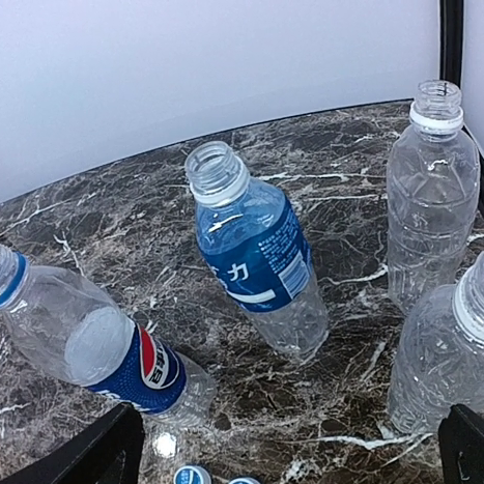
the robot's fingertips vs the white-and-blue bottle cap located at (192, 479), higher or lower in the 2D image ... higher
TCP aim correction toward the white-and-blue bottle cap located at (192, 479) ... 85 millimeters to the left, 195 millimeters down
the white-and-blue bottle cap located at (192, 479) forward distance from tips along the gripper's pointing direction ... 78 millimeters
